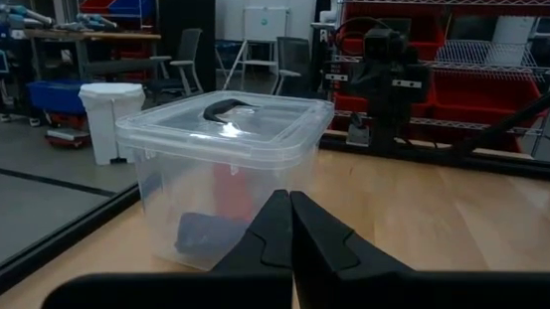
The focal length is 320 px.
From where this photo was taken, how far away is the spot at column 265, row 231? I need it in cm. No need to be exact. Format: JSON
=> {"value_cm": 7}
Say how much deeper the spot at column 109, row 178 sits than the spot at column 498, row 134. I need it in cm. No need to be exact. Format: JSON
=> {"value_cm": 162}
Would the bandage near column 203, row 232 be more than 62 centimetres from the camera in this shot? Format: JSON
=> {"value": false}
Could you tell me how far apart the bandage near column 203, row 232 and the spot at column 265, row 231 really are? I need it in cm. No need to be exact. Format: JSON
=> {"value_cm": 26}
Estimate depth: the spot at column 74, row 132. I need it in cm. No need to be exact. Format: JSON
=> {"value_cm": 274}
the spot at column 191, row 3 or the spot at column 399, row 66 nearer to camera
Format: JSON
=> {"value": "spot at column 399, row 66"}
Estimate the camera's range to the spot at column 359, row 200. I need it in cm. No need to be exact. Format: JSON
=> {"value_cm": 52}
